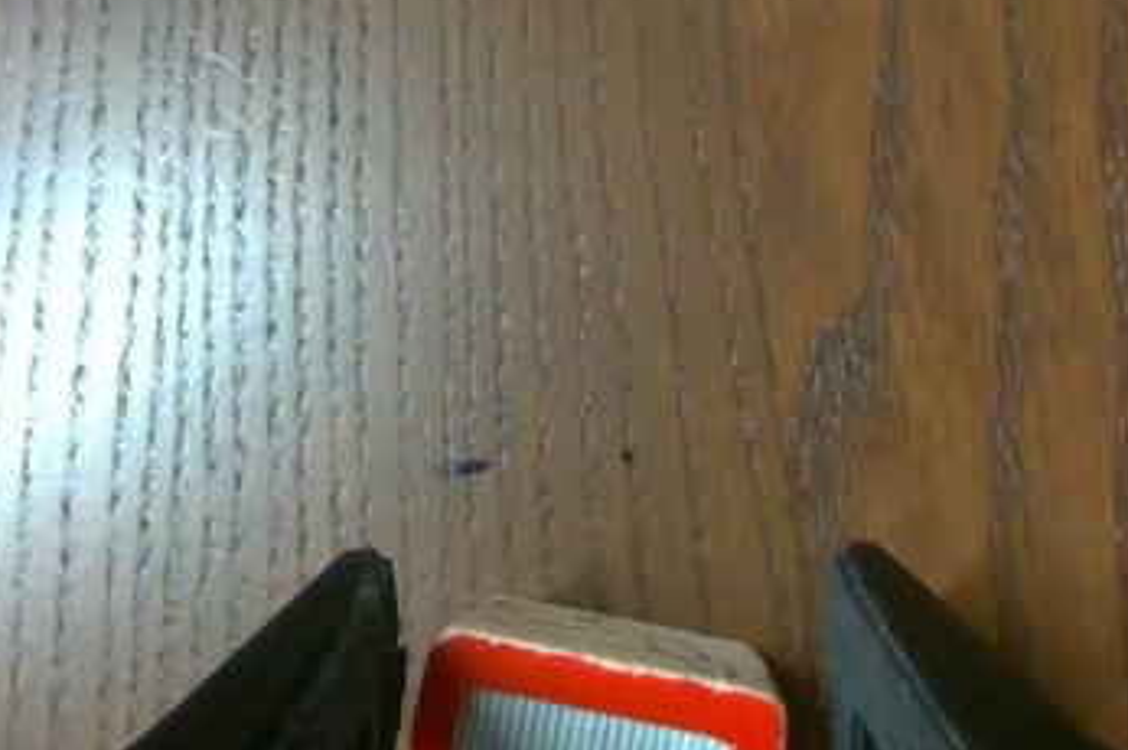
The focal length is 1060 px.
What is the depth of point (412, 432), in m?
0.121
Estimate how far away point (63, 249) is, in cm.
12.9
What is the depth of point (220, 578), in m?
0.118
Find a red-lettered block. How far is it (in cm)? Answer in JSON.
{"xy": [601, 722], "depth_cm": 9.1}
